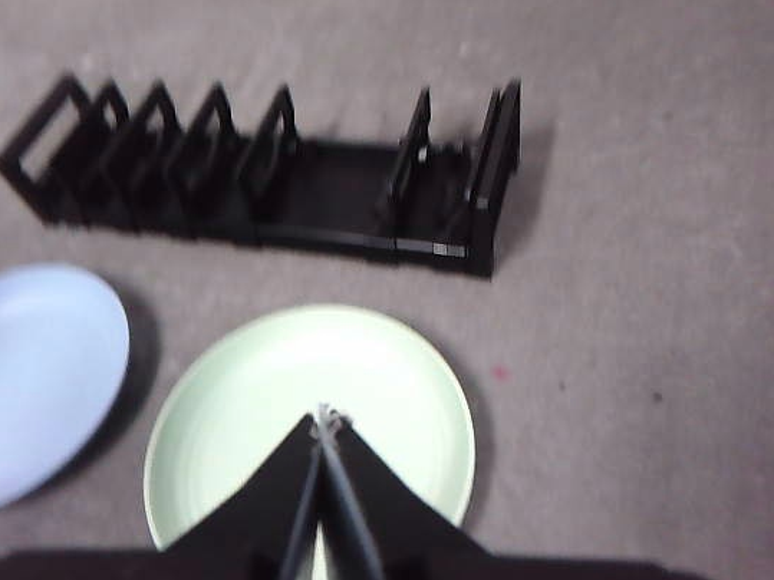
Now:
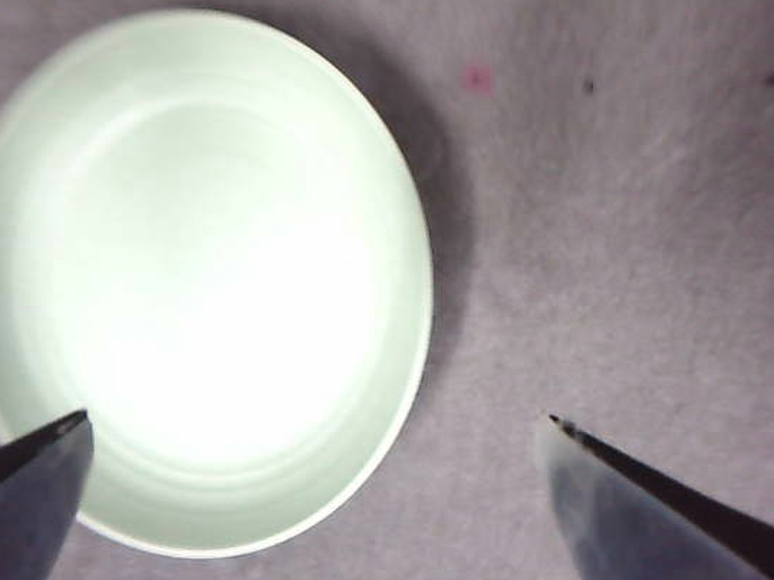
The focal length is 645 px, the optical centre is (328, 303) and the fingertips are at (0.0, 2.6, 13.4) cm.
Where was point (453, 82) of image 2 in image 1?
[488, 373]
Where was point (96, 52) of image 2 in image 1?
[283, 321]
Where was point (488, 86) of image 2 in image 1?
[508, 378]
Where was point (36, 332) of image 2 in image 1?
[186, 471]
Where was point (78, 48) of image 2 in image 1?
[270, 318]
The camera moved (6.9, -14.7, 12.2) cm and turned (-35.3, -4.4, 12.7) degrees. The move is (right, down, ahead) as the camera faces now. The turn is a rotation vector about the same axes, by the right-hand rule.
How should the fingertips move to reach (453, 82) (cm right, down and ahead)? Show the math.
Same point in image 1: (488, 373)
Lens distortion: small
With the camera's turn undone = (488, 373) rotated by (35.3, 4.4, -12.7) degrees = (536, -111)
Disparity in y = -111 − 82 = -193 px
Pixels from centre = -111 − 303 = -414 px
Depth = (focal length × move down − pixels from centre × move ahead) ÷ disparity = (645 × (-14.7) − (-414) × 12.2) ÷ (-193) = (-9481.5 − (-5050.8)) ÷ (-193) = -4430.7 ÷ (-193) = 23.0 cm
Right of the camera = (x − centre x) × depth ÷ focal length = (453 − 328) × 23.0 ÷ 645 = 4.5 cm
Down from the camera = (y − centre y) × depth ÷ focal length = (82 − 303) × 23.0 ÷ 645 = -7.9 cm
From the fingertips = (right, down, depth) − fingertips = (4.5, -7.9, 23.0) − (0.0, 2.6, 13.4) = (4.5, -10.5, 9.6) cm
Is that point where the fingertips would close? no
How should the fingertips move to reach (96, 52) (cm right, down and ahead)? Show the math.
Same point in image 1: (283, 321)
Lens distortion: small
With the camera's turn undone = (283, 321) rotated by (35.3, 4.4, -12.7) degrees = (285, -116)
Disparity in x = 285 − 96 = 189 px
Pixels from centre = 285 − 328 = -43 px
Depth = (focal length × move right − pixels from centre × move ahead) ÷ disparity = (645 × 6.9 − (-43) × 12.2) ÷ 189 = (4450.5 − (-524.6)) ÷ 189 = 4975.1 ÷ 189 = 26.3 cm
Right of the camera = (x − centre x) × depth ÷ focal length = (96 − 328) × 26.3 ÷ 645 = -9.5 cm
Down from the camera = (y − centre y) × depth ÷ focal length = (52 − 303) × 26.3 ÷ 645 = -10.2 cm
From the fingertips = (right, down, depth) − fingertips = (-9.5, -10.2, 26.3) − (0.0, 2.6, 13.4) = (-9.5, -12.8, 12.9) cm
Is that point where the fingertips would close? no
